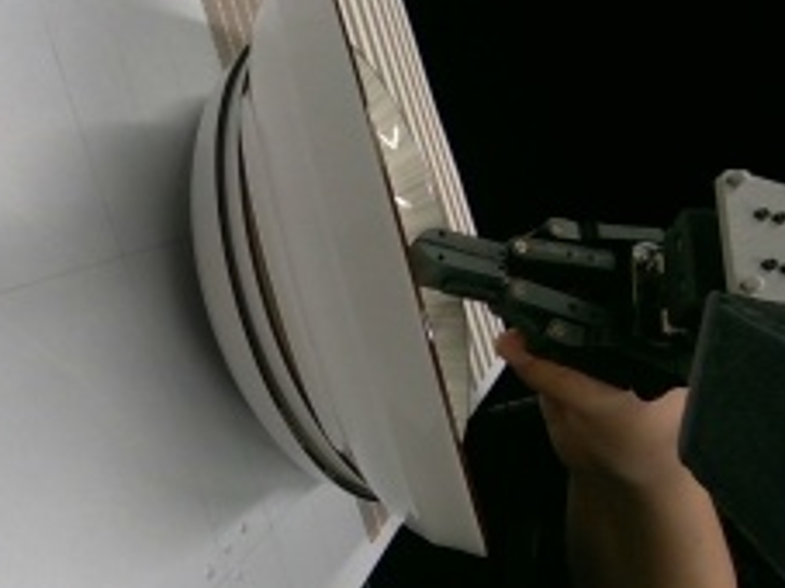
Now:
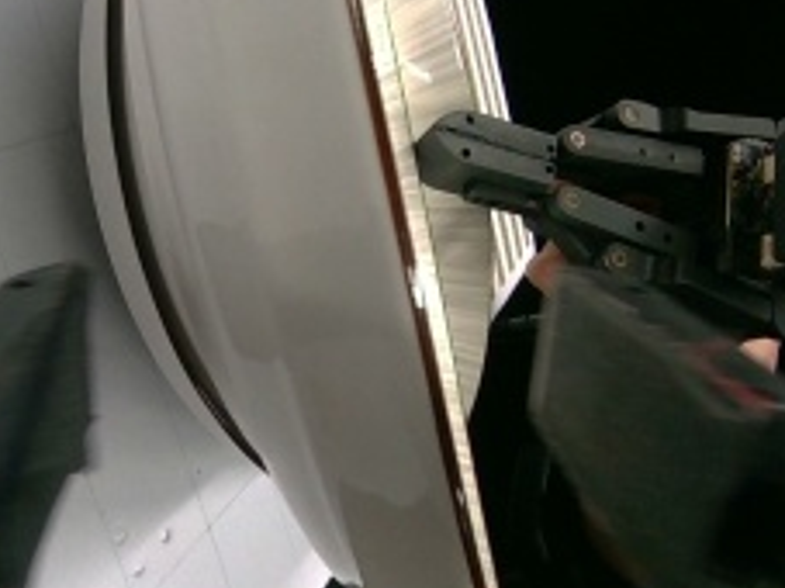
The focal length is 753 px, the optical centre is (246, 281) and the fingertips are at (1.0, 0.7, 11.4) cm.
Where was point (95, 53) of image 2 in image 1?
[205, 195]
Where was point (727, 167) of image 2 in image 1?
[632, 263]
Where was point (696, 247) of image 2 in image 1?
[615, 320]
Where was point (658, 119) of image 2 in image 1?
[578, 230]
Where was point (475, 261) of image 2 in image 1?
[457, 342]
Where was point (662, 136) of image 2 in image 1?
[582, 243]
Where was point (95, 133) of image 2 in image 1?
[207, 245]
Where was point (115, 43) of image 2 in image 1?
[224, 191]
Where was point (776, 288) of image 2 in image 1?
[675, 348]
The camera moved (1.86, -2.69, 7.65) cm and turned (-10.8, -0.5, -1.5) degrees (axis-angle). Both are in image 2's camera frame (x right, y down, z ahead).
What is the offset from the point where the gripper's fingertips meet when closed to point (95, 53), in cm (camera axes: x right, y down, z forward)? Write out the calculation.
Match in image 1: (205, 195)
Lens distortion: small
Without the rotation = (205, 195) rotated by (10.8, 0.5, 1.5) degrees = (214, 45)
Shift in x = 214 - 95 = 119 px
Pixels from centre = 214 - 246 = -32 px
Depth = (focal length * move right - pixels from centre * move ahead) / shift = (753 * 1.86 - (-32) * 7.65) / 119 = (1400.58 - (-244.8)) / 119 = 1645.38 / 119 = 13.8 cm
Right of the camera = (x - centre x) * depth / focal length = (95 - 246) * 13.8 / 753 = -2.8 cm
Down from the camera = (y - centre y) * depth / focal length = (53 - 281) * 13.8 / 753 = -4.2 cm
From the fingertips = (right, down, depth) - fingertips = (-2.8, -4.2, 13.8) - (1.0, 0.7, 11.4) = (-3.8, -4.9, 2.4) cm
If I closed now, would that point be between the fingertips? no
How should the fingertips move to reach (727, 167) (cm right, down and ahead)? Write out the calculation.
Match in image 1: (632, 263)
Lens distortion: small
Without the rotation = (632, 263) rotated by (10.8, 0.5, 1.5) degrees = (651, 129)
Shift in x = 651 - 727 = -76 px
Pixels from centre = 651 - 246 = 405 px
Depth = (focal length * move right - pixels from centre * move ahead) / shift = (753 * 1.86 - 405 * 7.65) / (-76) = (1400.58 - 3098.25) / (-76) = -1697.67 / (-76) = 22.3 cm
Right of the camera: about 14.4 cm
Down from the camera: about -3.4 cm
From the fingertips = (right, down, depth) - fingertips = (14.4, -3.4, 22.3) - (1.0, 0.7, 11.4) = (13.4, -4.1, 10.9) cm
If I closed now, would that point be between the fingertips? no
